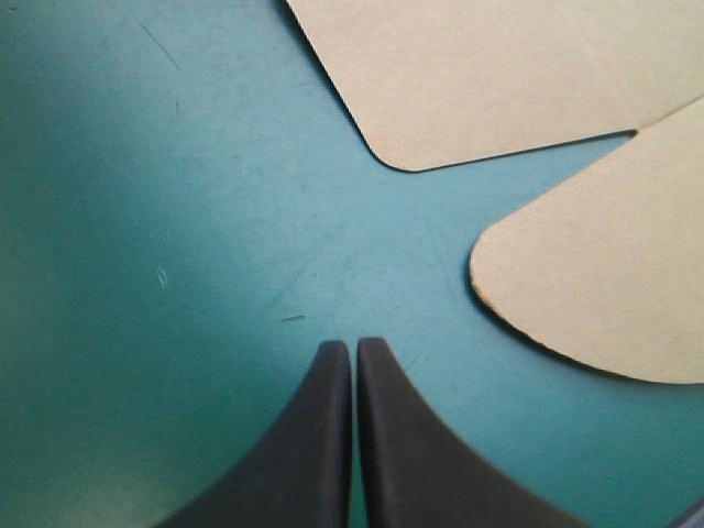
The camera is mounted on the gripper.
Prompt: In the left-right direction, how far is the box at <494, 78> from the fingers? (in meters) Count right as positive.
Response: 0.061

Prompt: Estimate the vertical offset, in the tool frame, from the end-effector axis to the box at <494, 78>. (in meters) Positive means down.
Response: -0.053

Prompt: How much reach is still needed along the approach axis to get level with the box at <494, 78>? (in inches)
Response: 5.4

